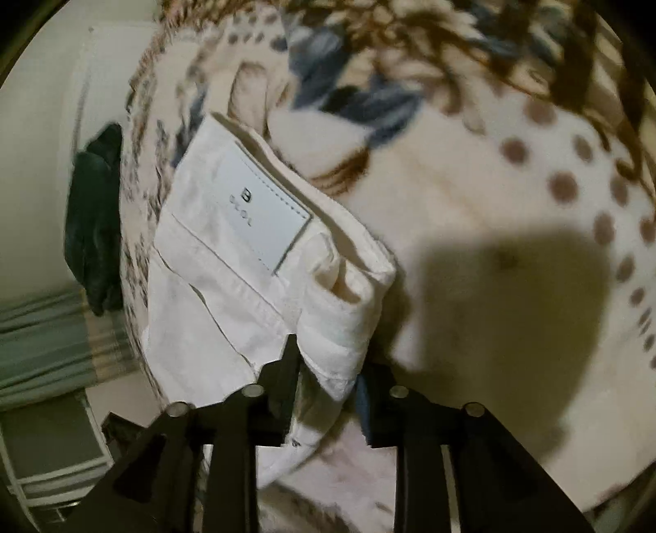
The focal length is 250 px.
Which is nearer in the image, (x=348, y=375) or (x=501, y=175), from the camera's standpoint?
(x=501, y=175)

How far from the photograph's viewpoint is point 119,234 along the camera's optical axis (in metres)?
0.810

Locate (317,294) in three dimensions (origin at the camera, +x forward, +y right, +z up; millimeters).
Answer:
(84, -3, -6)

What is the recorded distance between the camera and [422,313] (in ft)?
0.295

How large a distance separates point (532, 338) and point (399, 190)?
7.3 cm

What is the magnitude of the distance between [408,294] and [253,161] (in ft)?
0.315

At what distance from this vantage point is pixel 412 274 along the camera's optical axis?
0.090 m

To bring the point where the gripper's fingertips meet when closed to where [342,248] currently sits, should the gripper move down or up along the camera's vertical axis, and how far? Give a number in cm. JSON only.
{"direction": "up", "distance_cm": 4.8}

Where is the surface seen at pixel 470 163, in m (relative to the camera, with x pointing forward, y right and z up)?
(0.068, 0.048, 0.038)

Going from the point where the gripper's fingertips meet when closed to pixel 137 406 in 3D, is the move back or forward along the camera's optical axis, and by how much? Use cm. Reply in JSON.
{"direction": "forward", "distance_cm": 94.1}

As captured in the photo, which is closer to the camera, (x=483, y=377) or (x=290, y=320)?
(x=483, y=377)

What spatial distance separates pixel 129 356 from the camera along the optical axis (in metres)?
1.178

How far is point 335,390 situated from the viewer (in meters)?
0.099

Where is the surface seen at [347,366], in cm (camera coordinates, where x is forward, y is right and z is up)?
(8.8, 0.8, -3.3)

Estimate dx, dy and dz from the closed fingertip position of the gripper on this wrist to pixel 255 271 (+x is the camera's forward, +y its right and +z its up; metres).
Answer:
(0.000, -0.039, 0.039)

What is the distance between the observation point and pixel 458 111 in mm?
64

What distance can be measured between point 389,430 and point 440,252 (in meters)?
0.061

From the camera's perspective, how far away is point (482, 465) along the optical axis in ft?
0.132

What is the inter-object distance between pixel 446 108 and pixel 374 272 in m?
0.068

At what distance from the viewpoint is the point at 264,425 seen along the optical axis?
0.063 metres

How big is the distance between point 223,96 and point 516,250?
0.224 m

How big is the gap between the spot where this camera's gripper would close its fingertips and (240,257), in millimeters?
68

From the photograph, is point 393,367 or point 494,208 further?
point 393,367

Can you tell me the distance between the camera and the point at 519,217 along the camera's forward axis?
6.2 centimetres

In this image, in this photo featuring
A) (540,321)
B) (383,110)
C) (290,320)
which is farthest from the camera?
(290,320)

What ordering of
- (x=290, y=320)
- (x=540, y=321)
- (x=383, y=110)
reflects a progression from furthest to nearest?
(x=290, y=320) > (x=383, y=110) > (x=540, y=321)

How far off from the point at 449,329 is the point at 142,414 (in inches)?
67.66
